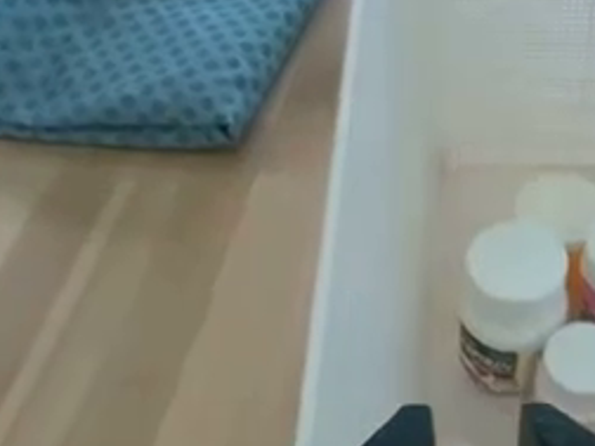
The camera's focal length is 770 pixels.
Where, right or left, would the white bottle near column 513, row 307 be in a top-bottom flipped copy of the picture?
right
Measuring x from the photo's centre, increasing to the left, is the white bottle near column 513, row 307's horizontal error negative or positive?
negative
